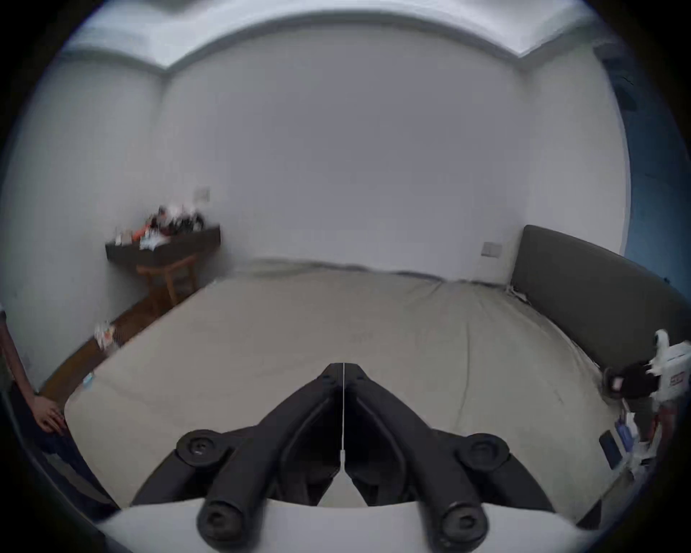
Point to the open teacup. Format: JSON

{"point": null}

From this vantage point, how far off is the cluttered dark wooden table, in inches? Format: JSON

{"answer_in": 34.4}

